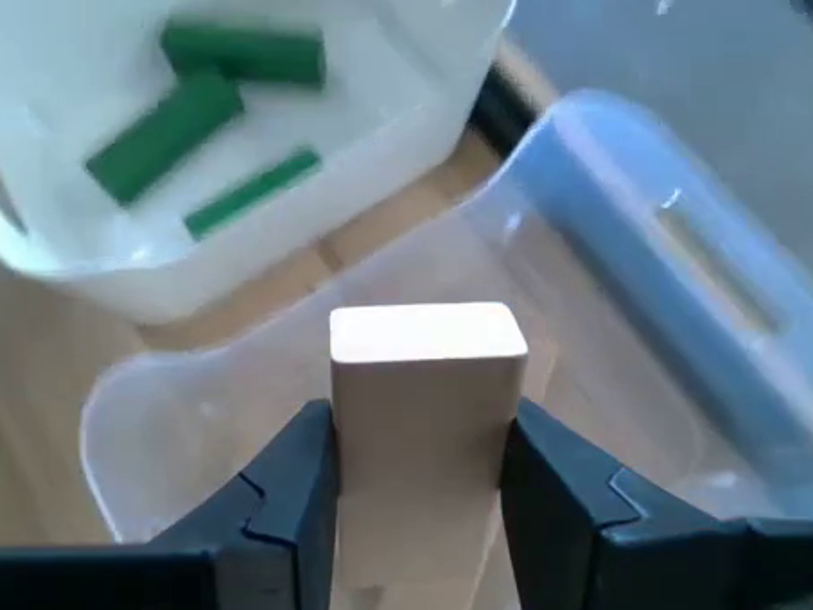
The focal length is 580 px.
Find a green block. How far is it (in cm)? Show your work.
Location: (203, 104)
Edge pixels: (102, 185), (230, 81)
Span in pixels = √((230 − 102)² + (185 − 81)²) = 165 px
Physical span ≈ 7.6 cm
Distance from the camera = focal length × physical span ÷ span in pixels = 580 × 7.6 ÷ 165 = 26.7 cm
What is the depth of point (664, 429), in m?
0.231
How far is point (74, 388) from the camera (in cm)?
24.6
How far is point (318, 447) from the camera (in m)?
0.085
